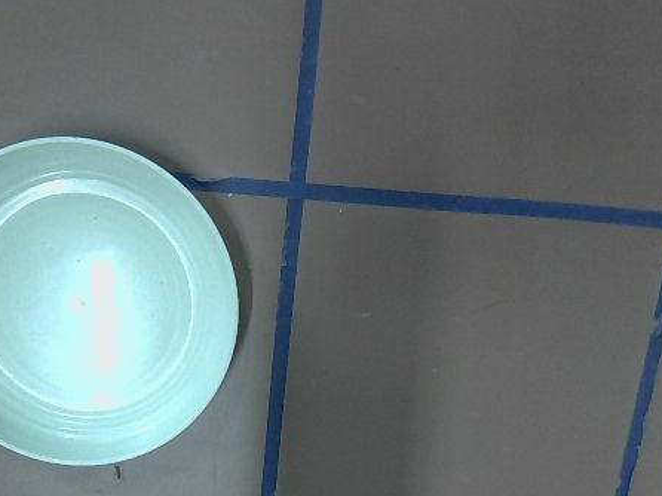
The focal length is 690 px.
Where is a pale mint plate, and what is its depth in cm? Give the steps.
Position in the image: (73, 287)
Endpoints: (72, 138), (72, 464)
Span in the image = 464 − 138 = 326 px
Physical span ≈ 19.8 cm
Distance = focal length × physical span / span in the image = 690 × 19.8 / 326 = 41.9 cm
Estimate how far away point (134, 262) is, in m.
0.429
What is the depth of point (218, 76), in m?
0.410
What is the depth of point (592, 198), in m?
0.426
